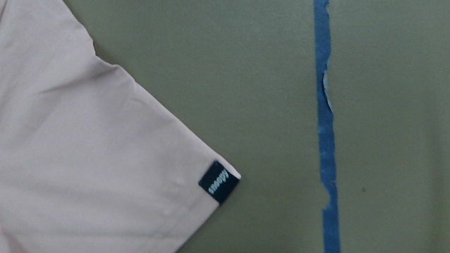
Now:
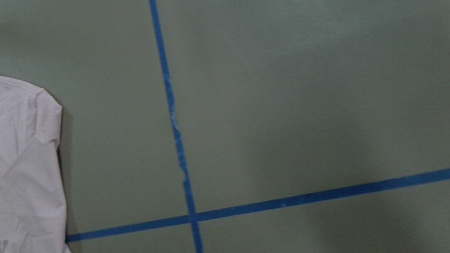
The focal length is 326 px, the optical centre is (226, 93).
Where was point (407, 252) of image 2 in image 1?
out of view
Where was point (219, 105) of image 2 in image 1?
[431, 79]
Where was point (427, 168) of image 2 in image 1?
out of view
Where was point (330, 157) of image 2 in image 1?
out of view
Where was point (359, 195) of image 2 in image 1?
out of view
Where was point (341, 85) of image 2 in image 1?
out of view
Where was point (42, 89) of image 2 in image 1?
out of view
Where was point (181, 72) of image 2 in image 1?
out of view
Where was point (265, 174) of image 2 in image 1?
out of view
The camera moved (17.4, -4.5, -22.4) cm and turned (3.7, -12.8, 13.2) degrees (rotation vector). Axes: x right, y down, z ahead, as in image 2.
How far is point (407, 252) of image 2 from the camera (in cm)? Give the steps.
Same point in image 1: out of view, so can't triangulate
Estimated depth ≈ 31.8 cm
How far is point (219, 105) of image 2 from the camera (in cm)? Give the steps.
Same point in image 1: (431, 79)
Lens distortion: small
Corrected for the turn = (431, 79) rotated by (-3.7, 12.8, -13.2) degrees = (541, 35)
Parallax in x = 541 − 219 = 322 px
Pixels from centre = 541 − 226 = 315 px
Depth = (focal length × move right − pixels from centre × move ahead) ÷ parallax = (326 × 17.4 − 315 × (-22.4)) ÷ 322 = (5672.4 − (-7056)) ÷ 322 = 12728.4 ÷ 322 = 39.5 cm
